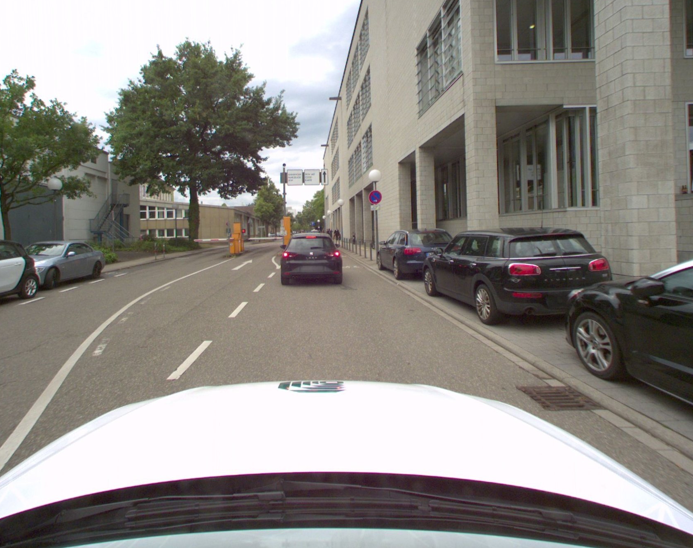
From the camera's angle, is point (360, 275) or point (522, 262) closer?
point (522, 262)

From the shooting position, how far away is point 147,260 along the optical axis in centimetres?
2252

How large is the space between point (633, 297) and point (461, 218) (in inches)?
643

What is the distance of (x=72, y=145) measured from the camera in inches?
621

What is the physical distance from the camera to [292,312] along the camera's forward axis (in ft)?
24.8

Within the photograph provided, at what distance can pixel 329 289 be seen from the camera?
10.3m

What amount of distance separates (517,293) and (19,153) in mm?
16983

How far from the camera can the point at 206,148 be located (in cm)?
3238

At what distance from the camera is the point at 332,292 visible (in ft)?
32.6

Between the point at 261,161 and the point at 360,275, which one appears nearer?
the point at 360,275

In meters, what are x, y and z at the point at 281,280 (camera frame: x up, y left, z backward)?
(-0.18, 2.06, -12.37)

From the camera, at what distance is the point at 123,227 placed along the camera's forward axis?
3380 centimetres

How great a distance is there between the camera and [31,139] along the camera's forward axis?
13.8 meters

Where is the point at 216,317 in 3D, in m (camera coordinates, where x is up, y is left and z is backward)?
(-0.77, 2.35, -7.09)

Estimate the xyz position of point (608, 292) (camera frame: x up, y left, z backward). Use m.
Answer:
(-0.15, -2.43, -4.07)

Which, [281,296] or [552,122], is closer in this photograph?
[281,296]

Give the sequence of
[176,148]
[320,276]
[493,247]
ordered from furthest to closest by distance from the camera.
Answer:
[176,148] → [320,276] → [493,247]

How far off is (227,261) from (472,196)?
1358cm

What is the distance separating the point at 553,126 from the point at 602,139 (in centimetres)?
967

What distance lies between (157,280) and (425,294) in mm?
8733

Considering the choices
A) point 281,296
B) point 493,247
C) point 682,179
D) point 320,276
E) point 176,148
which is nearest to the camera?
point 493,247

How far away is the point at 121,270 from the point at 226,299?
430 inches

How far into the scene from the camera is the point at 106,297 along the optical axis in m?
9.55
